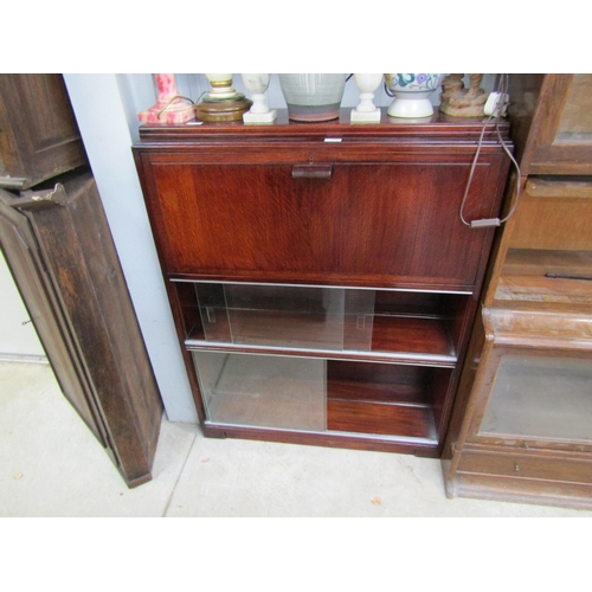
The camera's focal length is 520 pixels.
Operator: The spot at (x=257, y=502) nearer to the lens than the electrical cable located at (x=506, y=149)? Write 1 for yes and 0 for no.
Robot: 0
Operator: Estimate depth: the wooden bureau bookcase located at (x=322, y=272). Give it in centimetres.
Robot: 146.8cm, roughly.
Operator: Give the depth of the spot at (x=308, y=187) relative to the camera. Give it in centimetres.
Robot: Somewhere near 134.9cm.
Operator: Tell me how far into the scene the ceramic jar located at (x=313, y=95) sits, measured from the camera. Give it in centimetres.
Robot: 133.5cm.
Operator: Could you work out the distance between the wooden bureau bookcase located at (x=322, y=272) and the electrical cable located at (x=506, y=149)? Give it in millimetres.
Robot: Around 558mm, point to point.
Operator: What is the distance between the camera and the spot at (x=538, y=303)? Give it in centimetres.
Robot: Maybe 139.3cm.
